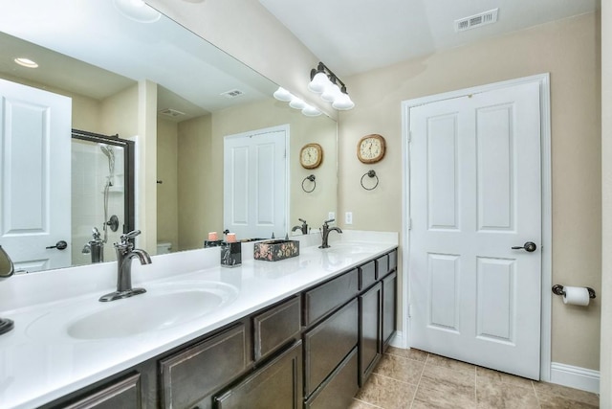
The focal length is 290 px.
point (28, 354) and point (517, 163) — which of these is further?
point (517, 163)

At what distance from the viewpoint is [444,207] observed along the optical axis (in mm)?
2262

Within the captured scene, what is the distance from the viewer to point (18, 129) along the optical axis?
915 millimetres

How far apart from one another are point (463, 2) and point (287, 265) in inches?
75.5

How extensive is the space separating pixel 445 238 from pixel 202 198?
5.96 feet

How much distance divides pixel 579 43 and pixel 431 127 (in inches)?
38.5

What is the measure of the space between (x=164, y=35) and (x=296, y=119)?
116 centimetres

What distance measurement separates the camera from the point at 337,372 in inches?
58.1

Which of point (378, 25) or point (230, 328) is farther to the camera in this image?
point (378, 25)

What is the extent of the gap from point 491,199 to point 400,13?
56.1 inches

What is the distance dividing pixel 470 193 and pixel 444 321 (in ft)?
3.32

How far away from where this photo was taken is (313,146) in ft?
8.21

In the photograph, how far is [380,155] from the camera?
2.49 m

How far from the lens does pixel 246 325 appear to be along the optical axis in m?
0.92

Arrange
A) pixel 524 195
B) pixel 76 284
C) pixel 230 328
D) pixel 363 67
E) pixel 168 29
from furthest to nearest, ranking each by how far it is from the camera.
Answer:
pixel 363 67, pixel 524 195, pixel 168 29, pixel 76 284, pixel 230 328

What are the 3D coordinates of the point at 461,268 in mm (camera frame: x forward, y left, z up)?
(2201, -1184, -488)

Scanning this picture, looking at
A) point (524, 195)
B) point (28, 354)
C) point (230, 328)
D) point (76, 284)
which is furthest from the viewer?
point (524, 195)

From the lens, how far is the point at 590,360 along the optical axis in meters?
1.84

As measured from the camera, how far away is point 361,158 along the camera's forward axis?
8.50 ft

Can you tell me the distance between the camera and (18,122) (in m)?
0.91

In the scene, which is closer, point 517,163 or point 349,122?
point 517,163

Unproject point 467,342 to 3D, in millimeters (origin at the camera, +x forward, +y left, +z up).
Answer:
(2178, -1215, -1038)

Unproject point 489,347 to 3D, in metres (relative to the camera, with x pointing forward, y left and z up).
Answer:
(2.10, -1.33, -1.04)
